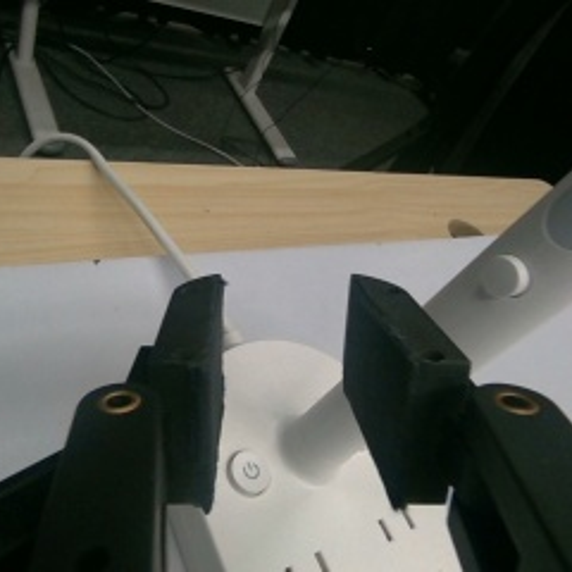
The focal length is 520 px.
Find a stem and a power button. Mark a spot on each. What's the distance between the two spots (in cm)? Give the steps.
Stem: at (322, 434), depth: about 17.4 cm
Power button: at (249, 470), depth: about 18.1 cm
Gap in the image plane: about 2.9 cm
Depth gap = 18.1 - 17.4 = 0.7 cm
Distance = sqrt(gap in the image plane^2 + depth gap^2) = sqrt(2.9^2 + 0.7^2) = 3.0 cm
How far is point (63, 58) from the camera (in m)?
1.558
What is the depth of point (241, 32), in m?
2.018
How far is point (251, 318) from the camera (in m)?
0.272
